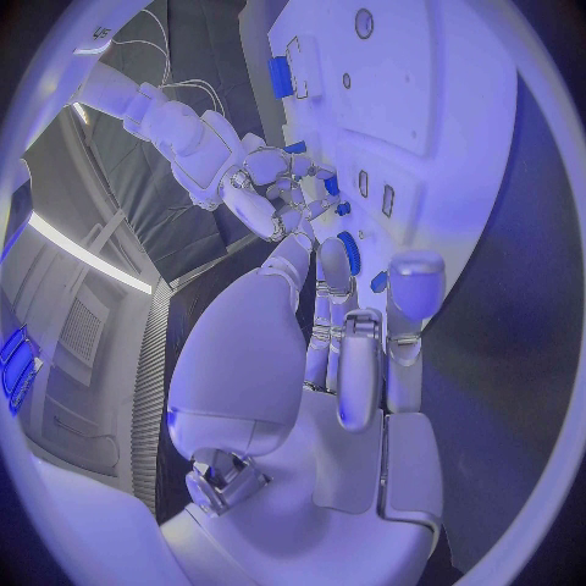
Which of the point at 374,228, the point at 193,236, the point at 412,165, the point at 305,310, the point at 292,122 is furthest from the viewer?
the point at 193,236

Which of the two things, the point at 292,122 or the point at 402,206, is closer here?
the point at 402,206

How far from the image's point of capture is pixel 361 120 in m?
0.11

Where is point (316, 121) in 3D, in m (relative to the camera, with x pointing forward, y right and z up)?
(0.196, 0.032, 0.204)

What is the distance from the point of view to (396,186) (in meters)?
0.11

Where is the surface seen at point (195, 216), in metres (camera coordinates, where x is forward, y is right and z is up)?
(1.004, -0.701, 0.434)

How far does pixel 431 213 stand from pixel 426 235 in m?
0.02

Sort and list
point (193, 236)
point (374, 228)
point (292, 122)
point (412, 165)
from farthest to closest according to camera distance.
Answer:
point (193, 236)
point (292, 122)
point (374, 228)
point (412, 165)

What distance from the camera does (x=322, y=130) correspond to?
0.628ft

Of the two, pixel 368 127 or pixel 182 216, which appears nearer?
pixel 368 127

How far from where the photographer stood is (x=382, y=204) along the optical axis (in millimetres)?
135

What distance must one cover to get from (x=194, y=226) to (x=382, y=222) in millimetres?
1265

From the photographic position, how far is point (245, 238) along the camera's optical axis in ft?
4.32

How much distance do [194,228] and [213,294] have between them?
418 mm

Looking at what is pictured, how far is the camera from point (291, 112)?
0.850ft

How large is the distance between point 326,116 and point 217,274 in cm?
124.9

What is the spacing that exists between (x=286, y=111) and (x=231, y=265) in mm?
1067

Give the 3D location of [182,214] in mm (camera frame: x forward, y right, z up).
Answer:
(954, -786, 442)

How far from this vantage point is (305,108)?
0.20m

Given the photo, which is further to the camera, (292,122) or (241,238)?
(241,238)

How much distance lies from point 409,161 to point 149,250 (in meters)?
1.56

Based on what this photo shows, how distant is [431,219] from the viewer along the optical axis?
96 millimetres

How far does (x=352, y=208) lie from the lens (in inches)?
8.03
